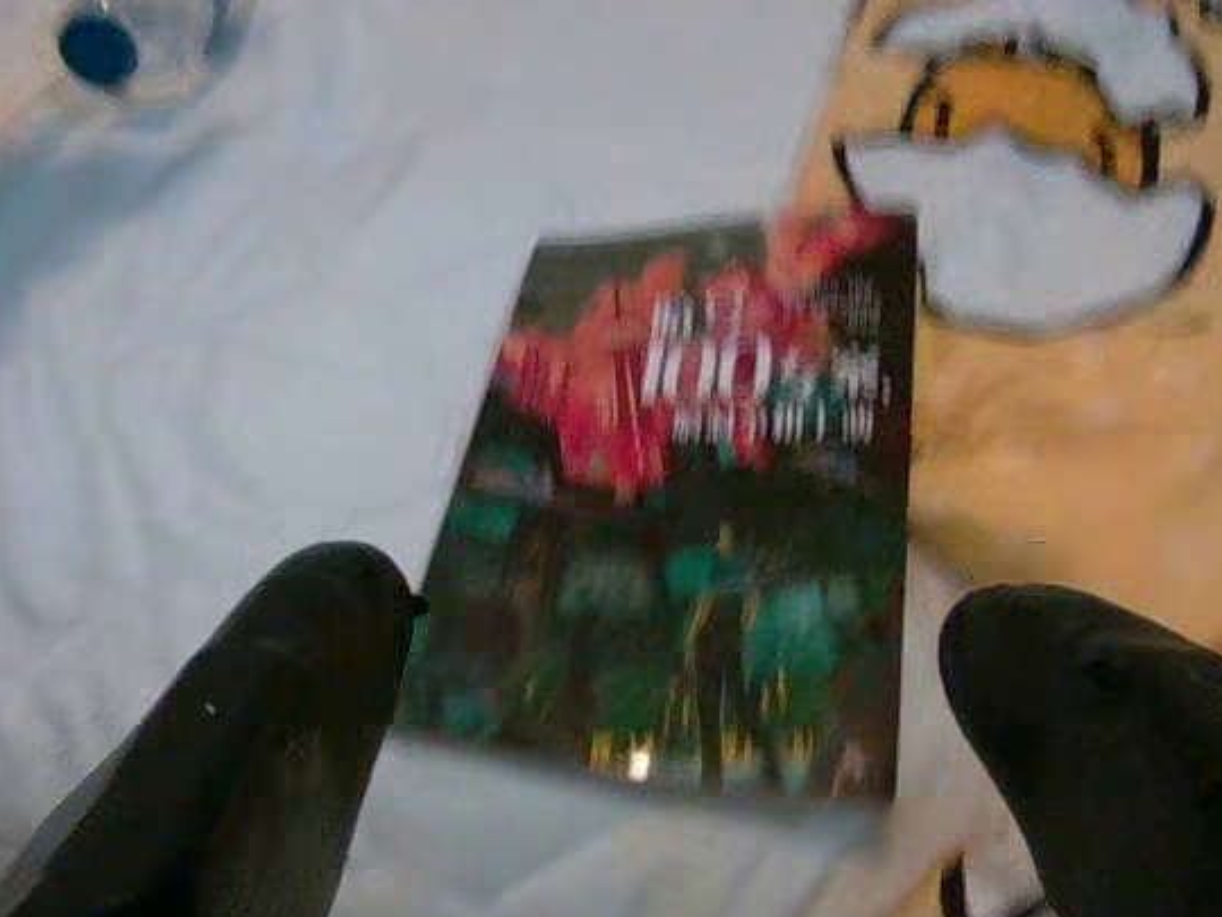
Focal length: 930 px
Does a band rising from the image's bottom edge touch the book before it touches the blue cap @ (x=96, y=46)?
yes
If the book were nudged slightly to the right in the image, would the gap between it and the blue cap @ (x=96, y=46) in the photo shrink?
no
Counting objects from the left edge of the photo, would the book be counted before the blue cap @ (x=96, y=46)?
no
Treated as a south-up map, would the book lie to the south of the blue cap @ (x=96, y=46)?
no
